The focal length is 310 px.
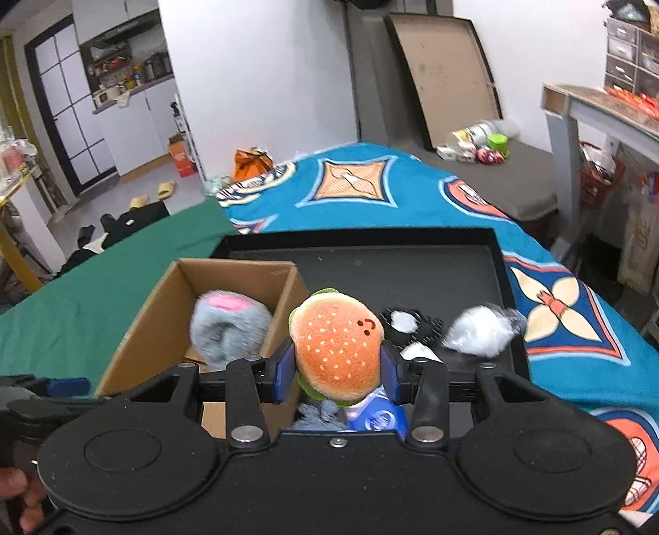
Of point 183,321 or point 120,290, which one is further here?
point 120,290

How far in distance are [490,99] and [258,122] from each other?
112.7 centimetres

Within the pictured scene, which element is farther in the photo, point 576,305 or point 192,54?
point 192,54

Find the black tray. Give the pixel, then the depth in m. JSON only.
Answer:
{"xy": [412, 264], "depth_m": 0.402}

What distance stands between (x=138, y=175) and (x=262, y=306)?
2731 millimetres

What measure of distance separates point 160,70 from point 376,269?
2.828 m

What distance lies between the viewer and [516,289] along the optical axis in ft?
1.121

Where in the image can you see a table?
[597, 107]

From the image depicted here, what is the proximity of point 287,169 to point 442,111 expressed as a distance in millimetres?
451

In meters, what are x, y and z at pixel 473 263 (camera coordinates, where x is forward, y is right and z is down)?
(0.384, 0.180, -0.009)

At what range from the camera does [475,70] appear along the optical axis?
2.468 feet

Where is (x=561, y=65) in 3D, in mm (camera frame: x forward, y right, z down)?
(522, 606, -558)

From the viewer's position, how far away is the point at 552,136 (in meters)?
0.351

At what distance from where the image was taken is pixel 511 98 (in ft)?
2.449

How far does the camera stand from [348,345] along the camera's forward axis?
4.98 inches

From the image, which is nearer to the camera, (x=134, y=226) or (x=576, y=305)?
(x=576, y=305)

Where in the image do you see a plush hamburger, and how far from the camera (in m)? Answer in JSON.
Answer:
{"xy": [338, 350], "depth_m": 0.126}

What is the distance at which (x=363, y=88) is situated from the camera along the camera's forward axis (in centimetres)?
147.2

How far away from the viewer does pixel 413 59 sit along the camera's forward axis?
668 millimetres

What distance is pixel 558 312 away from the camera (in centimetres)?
30.8

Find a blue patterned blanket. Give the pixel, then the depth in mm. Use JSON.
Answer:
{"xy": [371, 194], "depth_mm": 554}
